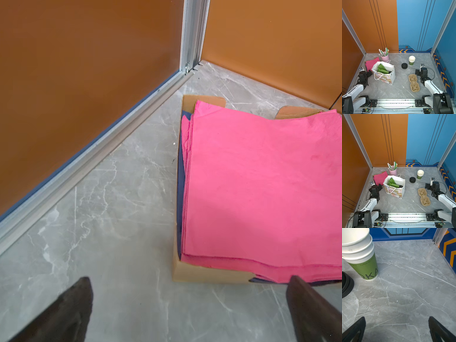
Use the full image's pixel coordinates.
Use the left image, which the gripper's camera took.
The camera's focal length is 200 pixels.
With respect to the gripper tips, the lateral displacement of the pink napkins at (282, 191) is 101 mm to the right.
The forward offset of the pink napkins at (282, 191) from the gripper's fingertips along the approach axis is 120 mm.
